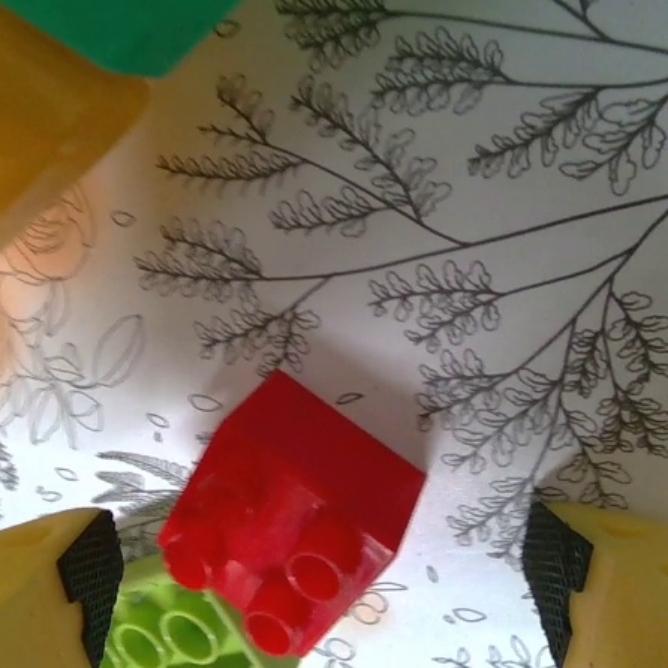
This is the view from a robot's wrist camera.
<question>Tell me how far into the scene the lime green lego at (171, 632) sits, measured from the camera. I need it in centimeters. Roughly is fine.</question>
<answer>12 cm.</answer>
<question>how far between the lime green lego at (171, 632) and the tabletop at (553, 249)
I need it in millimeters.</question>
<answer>104 mm.</answer>
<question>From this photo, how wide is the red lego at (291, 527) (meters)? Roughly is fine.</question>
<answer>0.03 m.</answer>
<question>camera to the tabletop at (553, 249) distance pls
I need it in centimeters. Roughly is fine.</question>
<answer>8 cm.</answer>
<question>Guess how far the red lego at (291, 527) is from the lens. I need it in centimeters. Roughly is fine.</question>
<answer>9 cm.</answer>
